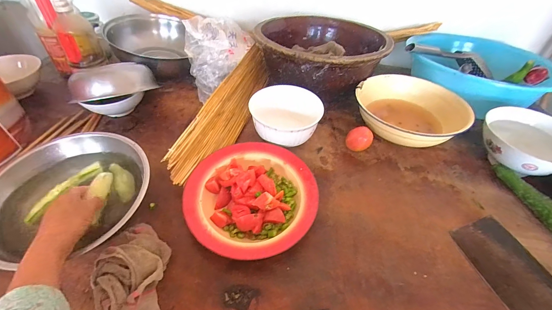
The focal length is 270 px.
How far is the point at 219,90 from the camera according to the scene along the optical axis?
604mm

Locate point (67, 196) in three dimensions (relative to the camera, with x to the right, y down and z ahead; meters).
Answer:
(-0.294, 0.058, 0.386)

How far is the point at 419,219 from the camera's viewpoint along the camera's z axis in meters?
0.488

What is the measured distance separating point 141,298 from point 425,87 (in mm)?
744

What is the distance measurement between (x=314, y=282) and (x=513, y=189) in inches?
16.67

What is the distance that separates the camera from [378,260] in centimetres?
44.1

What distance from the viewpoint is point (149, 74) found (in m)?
0.631

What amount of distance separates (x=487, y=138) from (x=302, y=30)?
1.935 feet

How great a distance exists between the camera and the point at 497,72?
806mm

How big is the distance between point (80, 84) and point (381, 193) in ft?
2.101

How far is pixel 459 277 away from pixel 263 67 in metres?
0.639

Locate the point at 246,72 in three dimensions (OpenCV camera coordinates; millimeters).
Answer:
(-74, -208, 691)

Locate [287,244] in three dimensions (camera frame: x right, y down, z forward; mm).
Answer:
(19, 141, 430)

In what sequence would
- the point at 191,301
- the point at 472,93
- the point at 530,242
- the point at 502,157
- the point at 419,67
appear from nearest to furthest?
the point at 191,301 < the point at 530,242 < the point at 502,157 < the point at 472,93 < the point at 419,67

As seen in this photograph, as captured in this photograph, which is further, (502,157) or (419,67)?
(419,67)

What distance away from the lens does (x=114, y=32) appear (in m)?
0.739

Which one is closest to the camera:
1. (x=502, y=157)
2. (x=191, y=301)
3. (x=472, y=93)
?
(x=191, y=301)

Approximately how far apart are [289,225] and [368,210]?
15.1 centimetres

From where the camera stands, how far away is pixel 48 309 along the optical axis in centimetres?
27.5

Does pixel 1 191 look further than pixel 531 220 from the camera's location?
No

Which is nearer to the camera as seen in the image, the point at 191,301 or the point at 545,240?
the point at 191,301

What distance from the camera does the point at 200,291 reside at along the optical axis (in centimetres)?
40.6

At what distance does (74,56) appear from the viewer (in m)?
0.634
